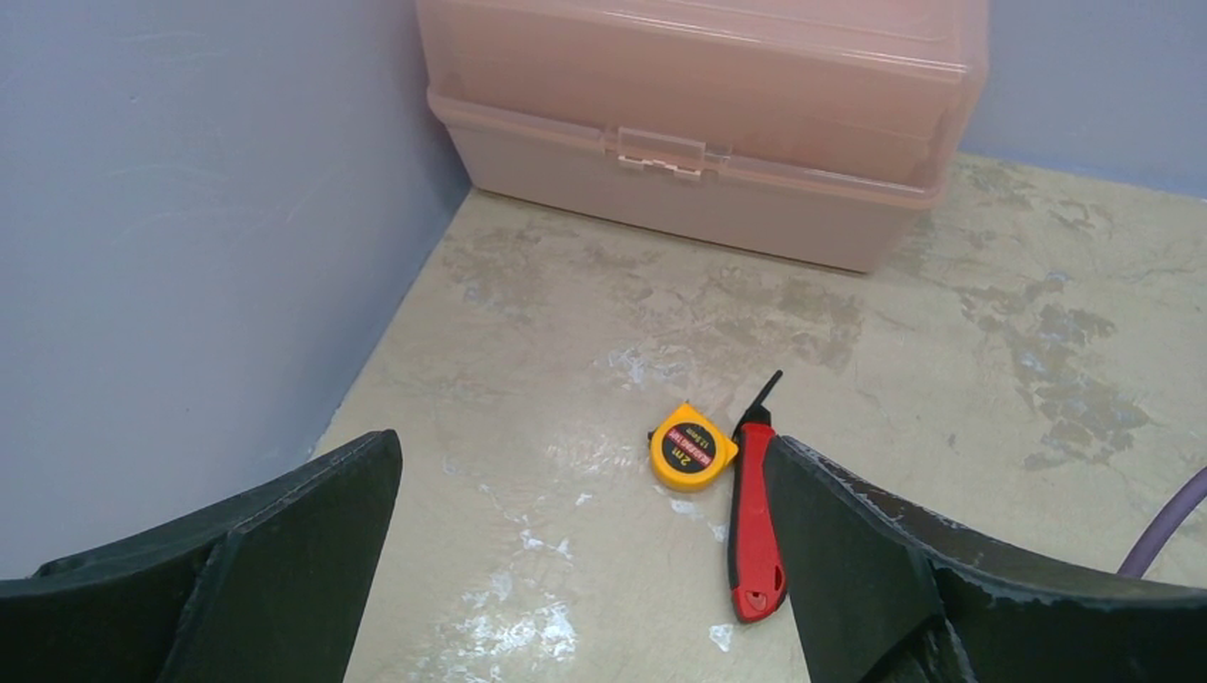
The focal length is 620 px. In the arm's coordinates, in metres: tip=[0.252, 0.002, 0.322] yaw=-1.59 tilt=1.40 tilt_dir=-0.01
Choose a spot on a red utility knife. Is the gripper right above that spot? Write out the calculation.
Red utility knife: at (756, 568)
Spot straight below the gripper: (618, 627)
Gap right in the picture ≈ 0.094 m
Gap up in the picture ≈ 0.033 m
Picture right, in the arm's axes = (cos(yaw), sin(yaw)) = (cos(-1.59), sin(-1.59)) = (-0.019, -1.000)
Picture up, in the arm's axes = (-sin(yaw), cos(yaw)) = (1.000, -0.019)
Move = gap right · picture right + gap up · picture up = 0.094 · (-0.019, -1.000) + 0.033 · (1.000, -0.019) = (0.031, -0.095) m
Goal = tip + move = (0.252, 0.002) + (0.031, -0.095) = (0.283, -0.093) m
Length of the move = √(0.031² + (-0.095)²) = 0.100 m
Lined up (within 0.02 m)? 0.100 ≥ 0.02, so no
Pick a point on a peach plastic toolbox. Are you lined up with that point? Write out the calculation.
Peach plastic toolbox: at (743, 124)
Spot straight below the gripper: (618, 627)
Gap right in the picture ≈ 0.098 m
Gap up in the picture ≈ 0.319 m
Picture right, in the arm's axes = (cos(yaw), sin(yaw)) = (cos(-1.59), sin(-1.59)) = (-0.019, -1.000)
Picture up, in the arm's axes = (-sin(yaw), cos(yaw)) = (1.000, -0.019)
Move = gap right · picture right + gap up · picture up = 0.098 · (-0.019, -1.000) + 0.319 · (1.000, -0.019) = (0.317, -0.104) m
Goal = tip + move = (0.252, 0.002) + (0.317, -0.104) = (0.569, -0.102) m
Length of the move = √(0.317² + (-0.104)²) = 0.334 m
Lined up (within 0.02 m)? 0.334 ≥ 0.02, so no
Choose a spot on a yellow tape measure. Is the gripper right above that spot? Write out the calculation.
Yellow tape measure: at (693, 448)
Spot straight below the gripper: (618, 627)
Gap right in the picture ≈ 0.057 m
Gap up in the picture ≈ 0.119 m
Picture right, in the arm's axes = (cos(yaw), sin(yaw)) = (cos(-1.59), sin(-1.59)) = (-0.019, -1.000)
Picture up, in the arm's axes = (-sin(yaw), cos(yaw)) = (1.000, -0.019)
Move = gap right · picture right + gap up · picture up = 0.057 · (-0.019, -1.000) + 0.119 · (1.000, -0.019) = (0.118, -0.059) m
Goal = tip + move = (0.252, 0.002) + (0.118, -0.059) = (0.370, -0.057) m
Length of the move = √(0.118² + (-0.059)²) = 0.132 m
Lined up (within 0.02 m)? 0.132 ≥ 0.02, so no
